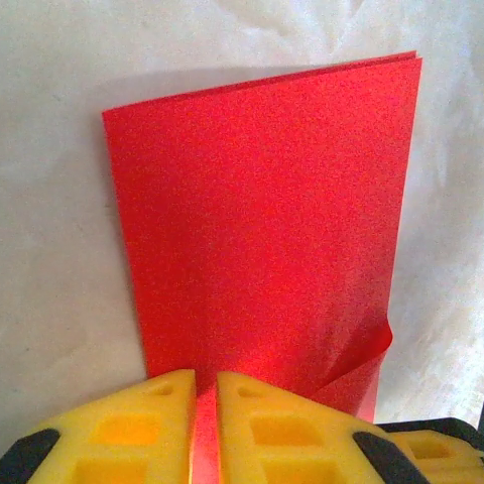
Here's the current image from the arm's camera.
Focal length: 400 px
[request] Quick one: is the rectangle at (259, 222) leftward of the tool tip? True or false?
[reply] False.
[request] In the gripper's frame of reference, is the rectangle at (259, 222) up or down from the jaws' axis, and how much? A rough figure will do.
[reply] Up: 0.04 metres.
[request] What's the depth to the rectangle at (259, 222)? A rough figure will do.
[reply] 0.09 metres.
